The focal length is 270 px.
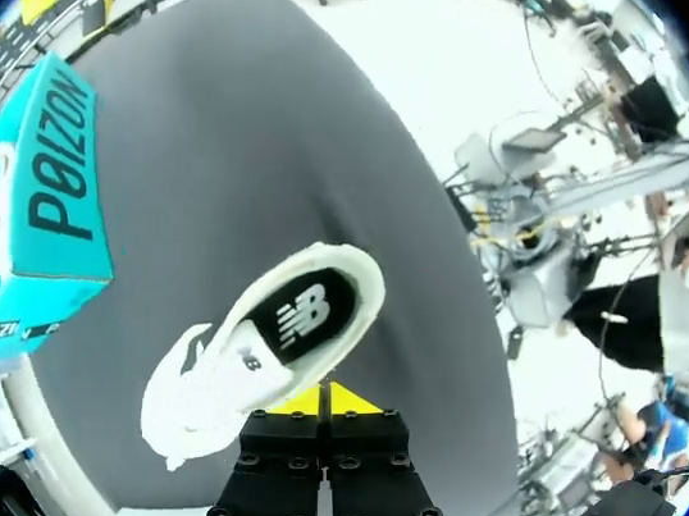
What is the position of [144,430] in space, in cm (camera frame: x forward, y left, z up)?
(17.2, 20.0, -16.9)

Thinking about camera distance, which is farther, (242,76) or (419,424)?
(242,76)

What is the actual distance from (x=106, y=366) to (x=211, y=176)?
10.84 inches

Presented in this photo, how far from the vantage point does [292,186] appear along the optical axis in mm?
274

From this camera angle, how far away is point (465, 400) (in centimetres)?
26.8

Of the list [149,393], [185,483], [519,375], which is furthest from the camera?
[519,375]

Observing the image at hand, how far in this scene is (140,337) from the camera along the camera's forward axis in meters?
0.234

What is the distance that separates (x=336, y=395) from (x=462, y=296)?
0.227 metres

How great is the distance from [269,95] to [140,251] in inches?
9.62

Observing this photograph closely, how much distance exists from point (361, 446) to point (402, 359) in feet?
0.678

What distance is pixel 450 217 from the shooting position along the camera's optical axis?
11.49 inches

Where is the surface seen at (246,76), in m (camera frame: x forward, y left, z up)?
(0.288, 0.126, 0.250)

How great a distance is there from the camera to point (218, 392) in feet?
0.526

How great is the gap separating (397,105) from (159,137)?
1.163 meters

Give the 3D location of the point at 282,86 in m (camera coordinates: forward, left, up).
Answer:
(0.290, 0.075, 0.223)

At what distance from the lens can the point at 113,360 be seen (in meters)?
0.224

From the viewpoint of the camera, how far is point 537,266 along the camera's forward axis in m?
0.821

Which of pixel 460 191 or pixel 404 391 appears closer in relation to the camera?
pixel 404 391

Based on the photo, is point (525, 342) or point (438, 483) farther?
point (525, 342)

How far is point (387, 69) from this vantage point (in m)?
1.183

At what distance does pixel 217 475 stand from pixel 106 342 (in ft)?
0.710

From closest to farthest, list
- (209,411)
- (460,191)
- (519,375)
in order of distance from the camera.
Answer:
1. (209,411)
2. (460,191)
3. (519,375)

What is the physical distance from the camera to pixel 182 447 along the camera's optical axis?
0.172m
